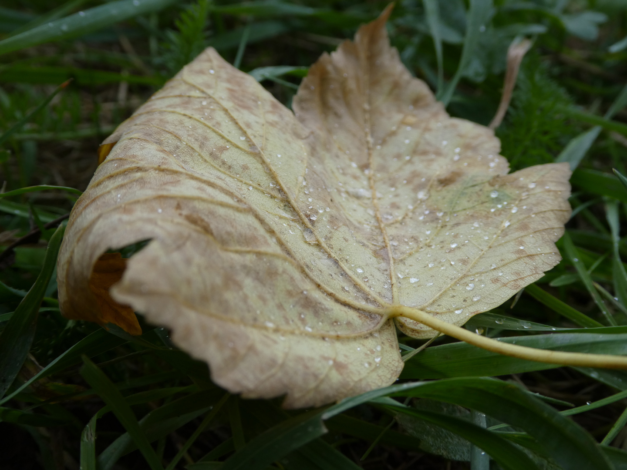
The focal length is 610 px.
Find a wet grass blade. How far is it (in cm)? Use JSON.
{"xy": [585, 277], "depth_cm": 14.8}
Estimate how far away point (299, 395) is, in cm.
10.3
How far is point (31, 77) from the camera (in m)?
0.191
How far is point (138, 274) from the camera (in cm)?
9.4
